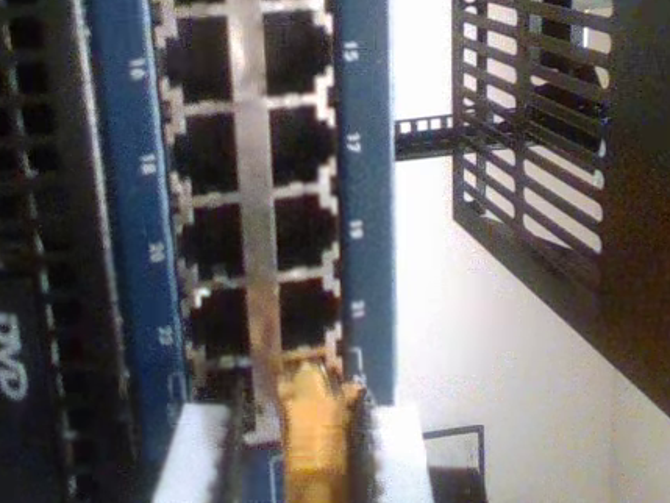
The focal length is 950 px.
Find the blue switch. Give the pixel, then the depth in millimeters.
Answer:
(363,85), 143 millimeters

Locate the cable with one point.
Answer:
(316, 475)

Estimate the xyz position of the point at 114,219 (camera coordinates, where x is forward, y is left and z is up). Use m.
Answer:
(0.140, 0.033, 0.005)

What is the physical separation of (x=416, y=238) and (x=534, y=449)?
1.435 m

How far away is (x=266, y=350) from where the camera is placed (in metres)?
0.156

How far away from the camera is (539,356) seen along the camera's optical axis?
4636 mm

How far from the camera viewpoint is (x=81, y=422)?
141mm

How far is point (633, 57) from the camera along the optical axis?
1.235 ft

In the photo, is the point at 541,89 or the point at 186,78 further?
the point at 541,89

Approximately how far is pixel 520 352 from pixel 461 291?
1.575ft

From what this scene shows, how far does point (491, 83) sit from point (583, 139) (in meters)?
0.119

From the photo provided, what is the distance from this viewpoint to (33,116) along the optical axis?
12.4 cm

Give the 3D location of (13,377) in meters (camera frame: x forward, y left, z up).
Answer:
(0.135, 0.046, -0.018)

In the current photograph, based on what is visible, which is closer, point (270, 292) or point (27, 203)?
point (27, 203)

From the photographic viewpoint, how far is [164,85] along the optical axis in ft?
0.453

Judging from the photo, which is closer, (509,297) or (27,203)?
(27,203)

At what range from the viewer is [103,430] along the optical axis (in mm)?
142

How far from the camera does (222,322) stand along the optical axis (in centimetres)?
15.3

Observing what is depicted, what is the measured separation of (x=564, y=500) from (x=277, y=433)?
5.086 m
